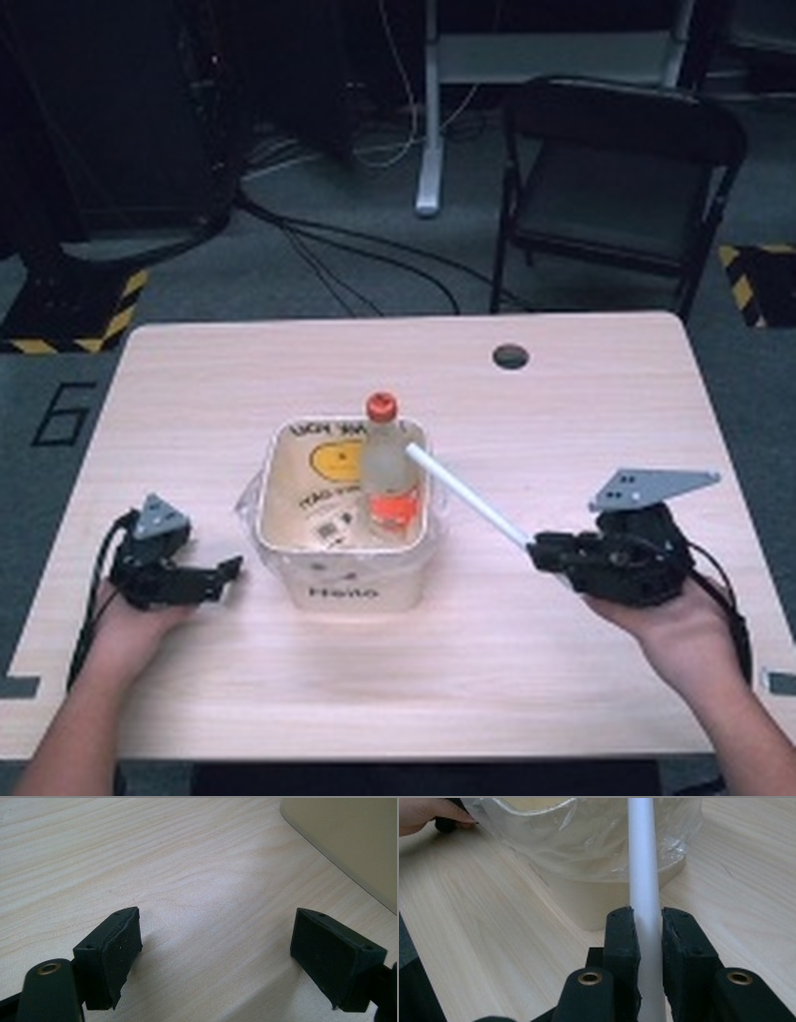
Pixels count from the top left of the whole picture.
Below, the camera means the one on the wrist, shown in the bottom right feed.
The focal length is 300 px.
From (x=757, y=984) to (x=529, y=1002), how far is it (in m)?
0.226

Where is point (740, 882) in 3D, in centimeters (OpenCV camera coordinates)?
(14.3, -2.7, 28.4)

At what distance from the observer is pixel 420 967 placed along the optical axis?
1.362 feet

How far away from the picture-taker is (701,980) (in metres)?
0.075

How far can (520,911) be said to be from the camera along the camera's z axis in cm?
32.5

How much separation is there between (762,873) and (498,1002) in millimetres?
280

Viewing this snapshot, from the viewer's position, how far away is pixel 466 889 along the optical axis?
364mm

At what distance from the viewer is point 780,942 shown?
24.0cm

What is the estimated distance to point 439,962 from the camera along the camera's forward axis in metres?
0.309

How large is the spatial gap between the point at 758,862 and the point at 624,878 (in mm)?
162

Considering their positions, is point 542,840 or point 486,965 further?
point 486,965

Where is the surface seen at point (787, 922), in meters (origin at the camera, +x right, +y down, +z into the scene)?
(0.169, 0.011, 0.249)

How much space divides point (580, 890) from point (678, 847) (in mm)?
86

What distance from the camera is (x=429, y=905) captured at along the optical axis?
0.361 m

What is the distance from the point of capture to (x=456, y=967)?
0.301m

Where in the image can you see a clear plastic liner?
(558, 836)

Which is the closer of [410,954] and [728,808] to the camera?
[728,808]

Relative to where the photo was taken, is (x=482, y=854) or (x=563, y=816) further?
(x=482, y=854)
